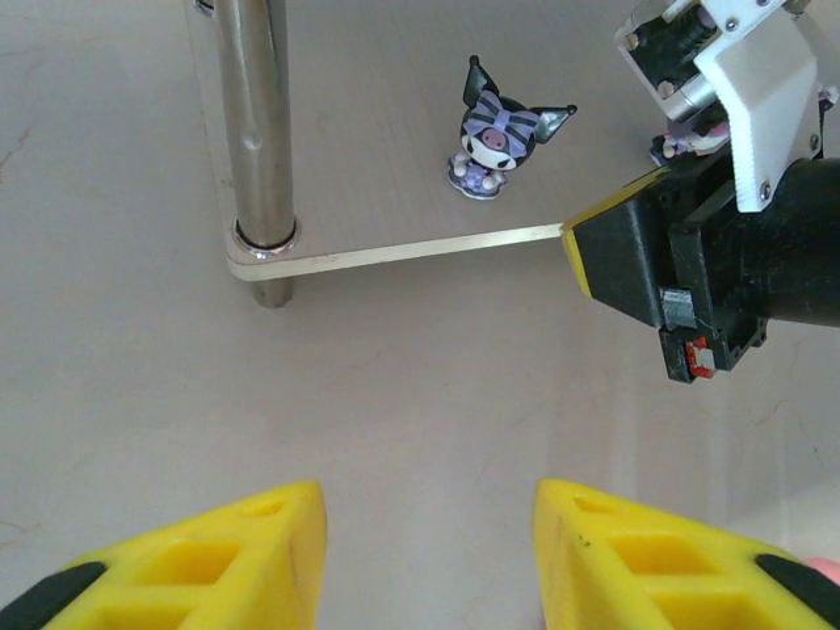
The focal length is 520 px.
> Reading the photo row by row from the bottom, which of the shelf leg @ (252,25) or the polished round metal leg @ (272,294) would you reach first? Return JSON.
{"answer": "the polished round metal leg"}
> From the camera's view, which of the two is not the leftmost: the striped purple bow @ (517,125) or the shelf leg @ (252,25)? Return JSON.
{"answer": "the striped purple bow"}
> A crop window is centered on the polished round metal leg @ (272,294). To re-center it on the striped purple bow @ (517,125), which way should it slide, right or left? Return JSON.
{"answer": "right"}
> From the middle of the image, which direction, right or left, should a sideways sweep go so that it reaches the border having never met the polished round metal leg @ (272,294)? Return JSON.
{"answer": "right"}
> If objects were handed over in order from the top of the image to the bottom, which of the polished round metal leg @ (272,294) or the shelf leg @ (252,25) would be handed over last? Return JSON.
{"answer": "the polished round metal leg"}
